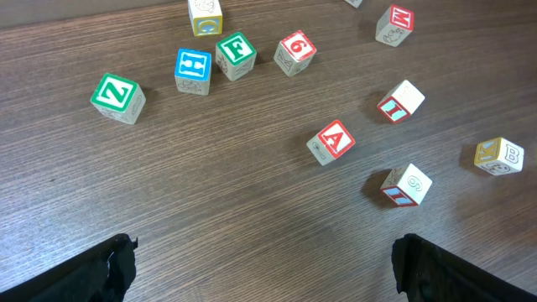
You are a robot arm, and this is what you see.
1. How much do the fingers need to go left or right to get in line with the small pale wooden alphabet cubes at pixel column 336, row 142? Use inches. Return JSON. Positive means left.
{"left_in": -2.5}
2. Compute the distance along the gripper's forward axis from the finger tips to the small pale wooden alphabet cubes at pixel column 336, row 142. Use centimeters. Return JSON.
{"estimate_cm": 16.6}
